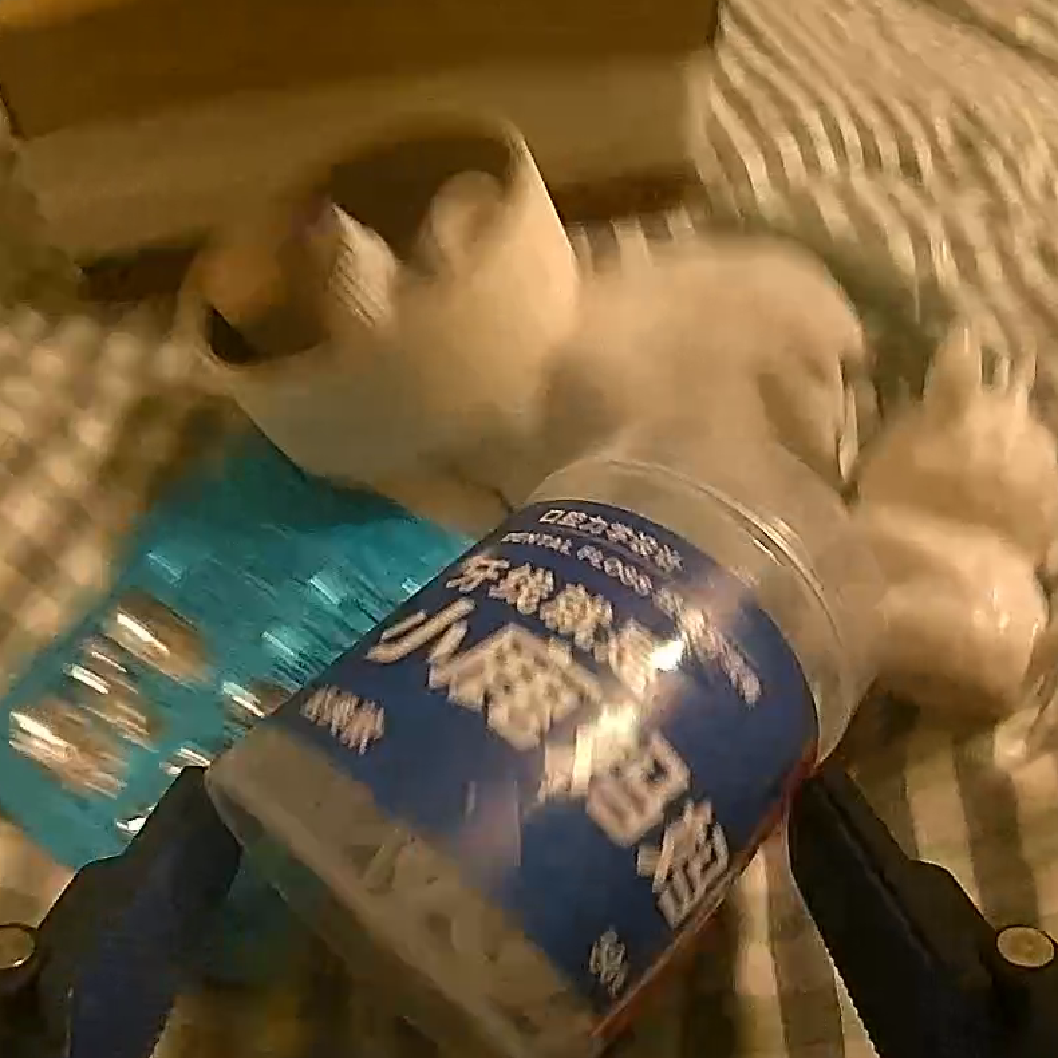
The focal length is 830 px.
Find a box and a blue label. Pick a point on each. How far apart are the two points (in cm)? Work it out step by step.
Box: at (236, 28), depth: about 17.7 cm
Blue label: at (585, 711), depth: about 8.0 cm
Gap across the image: about 17.6 cm
Depth gap = 17.7 - 8.0 = 9.7 cm
Distance = sqrt(gap across the image^2 + depth gap^2) = sqrt(17.6^2 + 9.7^2) = 20.1 cm
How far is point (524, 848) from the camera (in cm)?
7.3
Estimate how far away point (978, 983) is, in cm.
6.3
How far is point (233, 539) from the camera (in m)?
0.156
